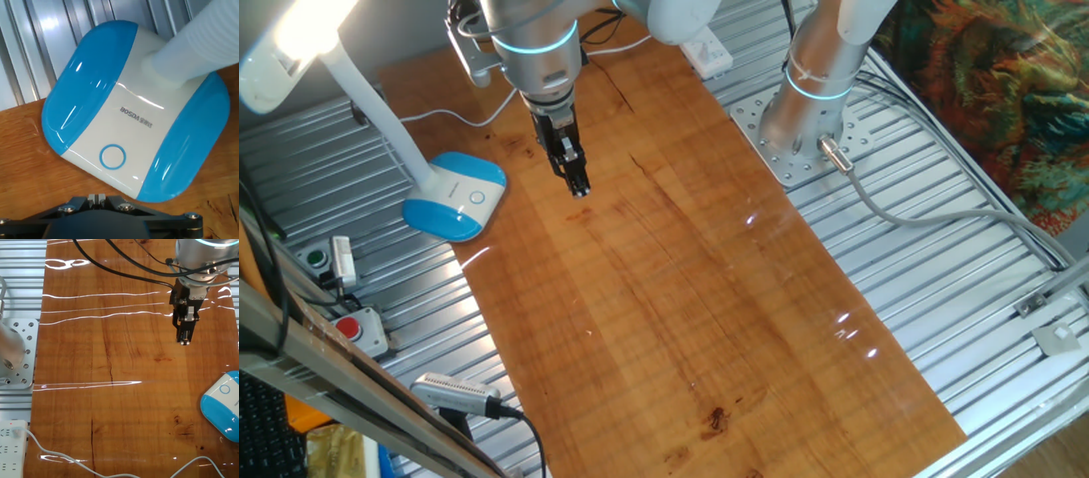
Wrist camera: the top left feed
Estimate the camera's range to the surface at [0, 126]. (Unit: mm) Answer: It's 294 mm away.
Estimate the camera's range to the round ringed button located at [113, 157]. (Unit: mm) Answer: It's 280 mm away.
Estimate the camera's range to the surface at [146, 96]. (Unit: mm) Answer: It's 276 mm away.
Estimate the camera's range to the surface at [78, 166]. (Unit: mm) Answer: It's 289 mm away.
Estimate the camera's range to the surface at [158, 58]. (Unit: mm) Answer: It's 236 mm away.
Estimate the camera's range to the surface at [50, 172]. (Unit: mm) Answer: It's 302 mm away.
